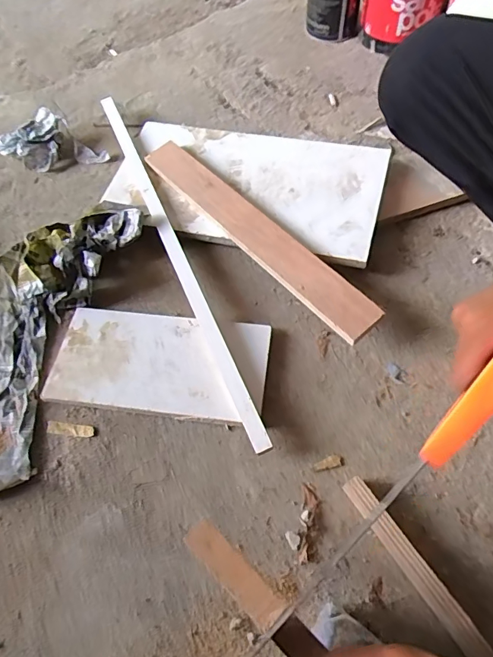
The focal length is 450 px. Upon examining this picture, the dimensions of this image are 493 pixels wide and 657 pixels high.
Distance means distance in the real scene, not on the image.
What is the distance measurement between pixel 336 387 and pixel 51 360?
37.1 centimetres

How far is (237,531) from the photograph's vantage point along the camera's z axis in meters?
0.485

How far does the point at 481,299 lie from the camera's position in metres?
0.288

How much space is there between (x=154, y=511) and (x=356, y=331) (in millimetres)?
313

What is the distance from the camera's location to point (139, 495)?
1.664 feet

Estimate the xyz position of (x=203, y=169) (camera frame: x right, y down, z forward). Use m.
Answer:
(-0.068, -0.250, 0.702)

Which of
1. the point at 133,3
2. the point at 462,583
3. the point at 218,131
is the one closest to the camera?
the point at 462,583

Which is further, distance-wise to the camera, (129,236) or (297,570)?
(129,236)

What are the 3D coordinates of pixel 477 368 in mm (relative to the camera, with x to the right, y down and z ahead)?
(142, 25, 274)

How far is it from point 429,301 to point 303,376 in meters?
0.209

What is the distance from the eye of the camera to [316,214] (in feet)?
2.134

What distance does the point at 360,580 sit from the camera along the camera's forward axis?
1.498 feet

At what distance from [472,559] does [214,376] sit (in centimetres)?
34.1

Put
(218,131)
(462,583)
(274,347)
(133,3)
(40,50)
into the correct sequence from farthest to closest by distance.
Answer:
(133,3)
(40,50)
(218,131)
(274,347)
(462,583)

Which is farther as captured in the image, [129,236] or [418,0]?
[418,0]

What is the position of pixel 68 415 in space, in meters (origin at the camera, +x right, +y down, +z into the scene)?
(-0.223, 0.109, 0.557)

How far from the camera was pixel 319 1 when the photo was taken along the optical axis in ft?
2.941

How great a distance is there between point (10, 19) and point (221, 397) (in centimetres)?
112.5

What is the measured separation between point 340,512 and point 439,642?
140 mm

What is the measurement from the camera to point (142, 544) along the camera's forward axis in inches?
18.98

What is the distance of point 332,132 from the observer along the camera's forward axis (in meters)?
0.803

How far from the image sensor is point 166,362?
0.567 metres

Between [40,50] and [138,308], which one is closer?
[138,308]
